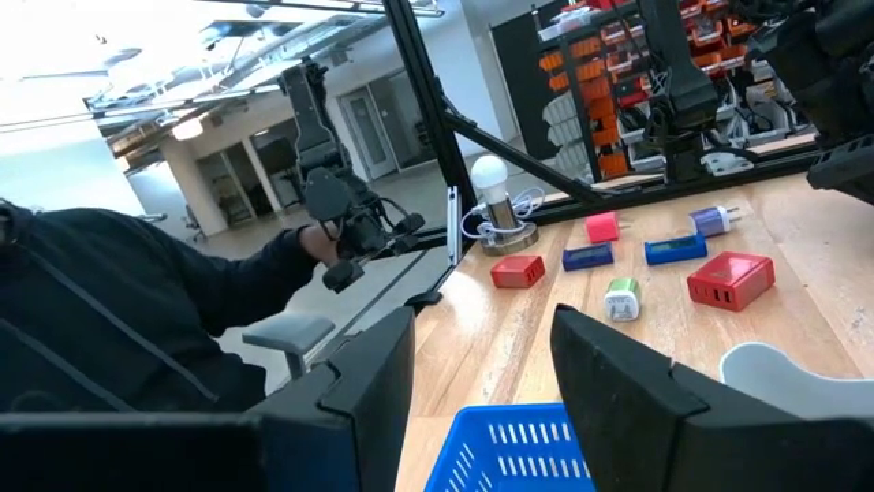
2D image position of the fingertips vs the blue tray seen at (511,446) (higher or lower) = Higher.
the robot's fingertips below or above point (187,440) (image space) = Above.
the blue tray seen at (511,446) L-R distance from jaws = 3.6 cm to the right.
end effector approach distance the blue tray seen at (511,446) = 12.8 cm.
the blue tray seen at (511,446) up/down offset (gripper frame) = 16.5 cm down.
